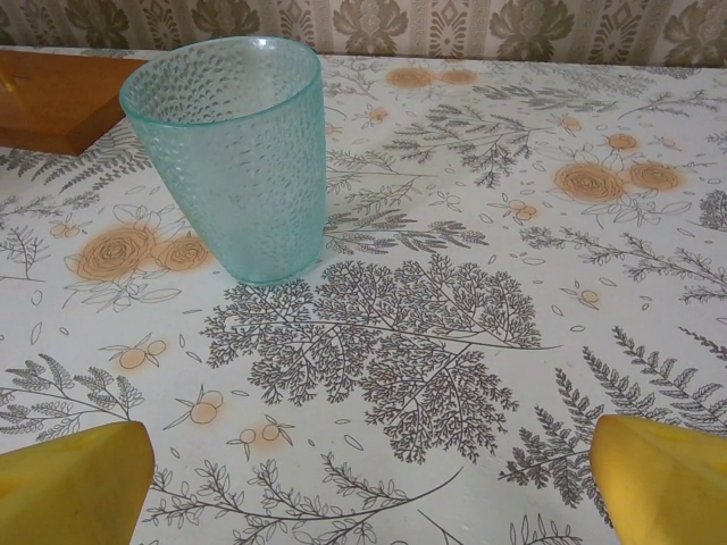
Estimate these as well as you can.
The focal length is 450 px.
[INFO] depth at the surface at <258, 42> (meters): 0.190
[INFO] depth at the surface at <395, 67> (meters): 0.390
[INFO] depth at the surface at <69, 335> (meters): 0.212
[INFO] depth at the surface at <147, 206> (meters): 0.276
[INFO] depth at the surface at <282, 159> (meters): 0.166
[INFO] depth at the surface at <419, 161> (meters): 0.294
